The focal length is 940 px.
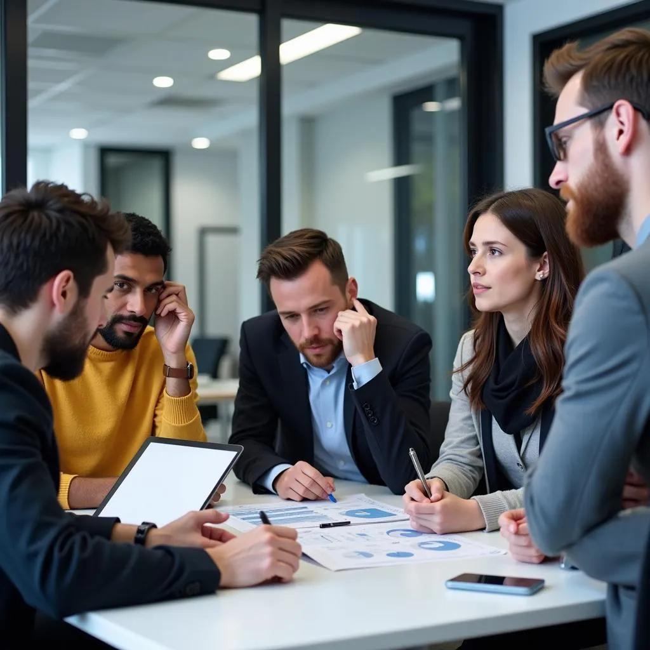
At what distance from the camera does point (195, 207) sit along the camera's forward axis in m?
10.9

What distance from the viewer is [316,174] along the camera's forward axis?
841cm

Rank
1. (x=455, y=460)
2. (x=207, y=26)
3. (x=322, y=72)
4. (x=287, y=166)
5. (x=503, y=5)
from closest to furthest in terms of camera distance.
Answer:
(x=455, y=460) < (x=503, y=5) < (x=207, y=26) < (x=322, y=72) < (x=287, y=166)

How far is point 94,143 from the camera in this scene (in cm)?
1009

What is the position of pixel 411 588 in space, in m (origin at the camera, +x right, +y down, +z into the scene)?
(0.14, 0.43, 1.53)

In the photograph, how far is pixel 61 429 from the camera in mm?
2430

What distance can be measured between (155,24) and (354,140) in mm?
2644

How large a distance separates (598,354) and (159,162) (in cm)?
976

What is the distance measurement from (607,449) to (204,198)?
32.5 feet

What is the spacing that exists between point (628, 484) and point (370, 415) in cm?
105

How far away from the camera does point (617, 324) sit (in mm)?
1312

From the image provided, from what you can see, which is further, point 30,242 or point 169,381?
point 169,381

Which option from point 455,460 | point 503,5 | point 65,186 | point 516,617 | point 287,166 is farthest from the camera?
point 287,166

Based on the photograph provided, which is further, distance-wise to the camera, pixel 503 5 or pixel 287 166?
pixel 287 166

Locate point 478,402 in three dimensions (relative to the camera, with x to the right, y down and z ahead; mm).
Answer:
(392, 197, 2391)

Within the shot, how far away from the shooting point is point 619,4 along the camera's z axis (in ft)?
13.3

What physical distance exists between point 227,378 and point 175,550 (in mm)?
8207

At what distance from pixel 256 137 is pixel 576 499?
783 centimetres

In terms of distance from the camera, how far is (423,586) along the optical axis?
5.07 ft

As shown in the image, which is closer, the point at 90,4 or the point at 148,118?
the point at 90,4

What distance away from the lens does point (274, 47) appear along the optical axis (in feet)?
13.3

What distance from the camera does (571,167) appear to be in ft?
5.04

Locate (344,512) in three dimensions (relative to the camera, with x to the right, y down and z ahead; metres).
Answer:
(0.04, 0.43, 2.13)
